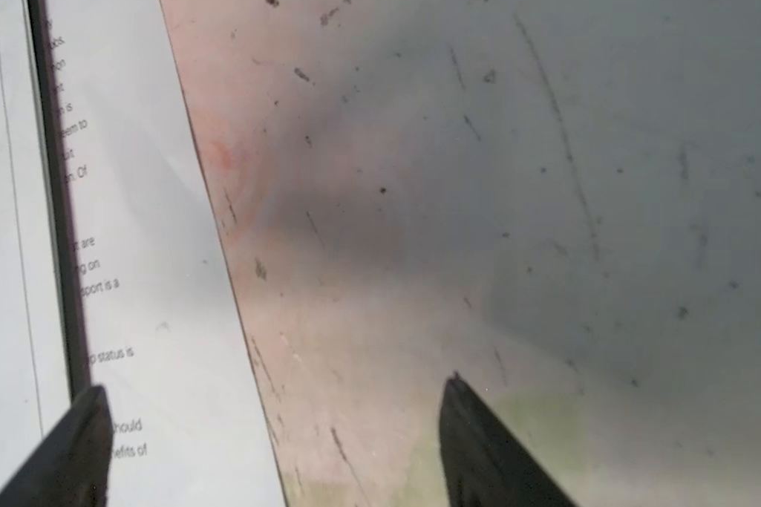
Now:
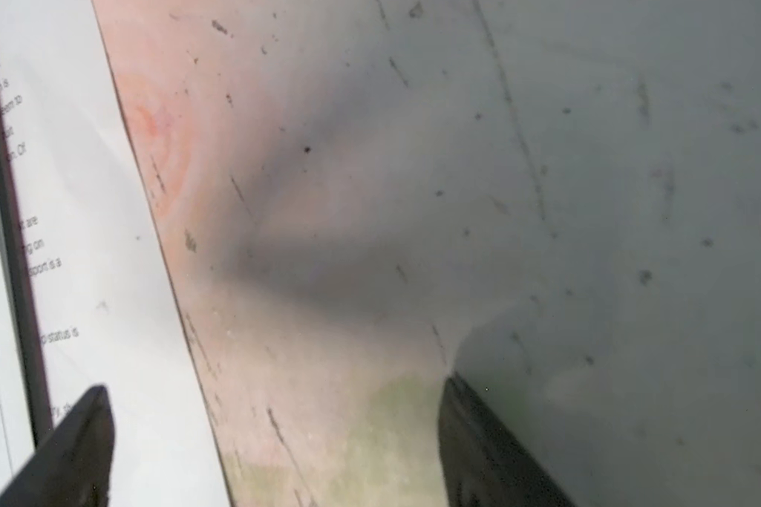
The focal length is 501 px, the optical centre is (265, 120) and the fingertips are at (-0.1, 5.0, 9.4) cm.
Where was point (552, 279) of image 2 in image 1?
[604, 313]
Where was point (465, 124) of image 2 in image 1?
[530, 176]
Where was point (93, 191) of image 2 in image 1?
[159, 216]
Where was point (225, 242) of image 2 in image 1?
[296, 270]
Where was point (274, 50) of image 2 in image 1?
[355, 100]
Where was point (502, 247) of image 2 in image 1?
[560, 284]
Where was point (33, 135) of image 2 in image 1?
[96, 159]
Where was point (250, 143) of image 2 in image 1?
[327, 181]
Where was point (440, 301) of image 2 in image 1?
[503, 329]
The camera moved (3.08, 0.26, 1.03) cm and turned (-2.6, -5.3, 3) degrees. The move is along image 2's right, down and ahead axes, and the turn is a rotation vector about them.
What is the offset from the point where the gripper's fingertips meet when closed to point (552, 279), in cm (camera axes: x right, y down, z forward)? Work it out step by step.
Same point in image 1: (604, 313)
Lens distortion: small
With the camera's turn undone = (604, 313) rotated by (2.6, 5.3, -3) degrees = (680, 280)
Parallax in x = 680 - 552 = 128 px
Pixels from centre = 680 - 265 = 415 px
Depth = (focal length × move right - pixels from centre × move ahead) / parallax = (501 × 3.08 - 415 × 1.03) / 128 = (1543.08 - 427.45) / 128 = 1115.63 / 128 = 8.7 cm
Right of the camera ≈ 4.9 cm
Down from the camera ≈ 2.6 cm
From the fingertips = (right, down, depth) - fingertips = (4.9, 2.6, 8.7) - (-0.1, 5.0, 9.4) = (5.0, -2.4, -0.7) cm
Between the fingers? no
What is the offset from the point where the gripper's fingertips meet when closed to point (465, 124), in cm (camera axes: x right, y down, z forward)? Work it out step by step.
Same point in image 1: (530, 176)
Lens distortion: small
With the camera's turn undone = (530, 176) rotated by (2.6, 5.3, -3) degrees = (594, 140)
Parallax in x = 594 - 465 = 129 px
Pixels from centre = 594 - 265 = 329 px
Depth = (focal length × move right - pixels from centre × move ahead) / parallax = (501 × 3.08 - 329 × 1.03) / 129 = (1543.08 - 338.87) / 129 = 1204.21 / 129 = 9.3 cm
Right of the camera = (x - centre x) × depth / focal length = (465 - 265) × 9.3 / 501 = 3.7 cm
Down from the camera = (y - centre y) × depth / focal length = (124 - 120) × 9.3 / 501 = 0.1 cm
From the fingertips = (right, down, depth) - fingertips = (3.7, 0.1, 9.3) - (-0.1, 5.0, 9.4) = (3.8, -4.9, -0.1) cm
Between the fingers? no
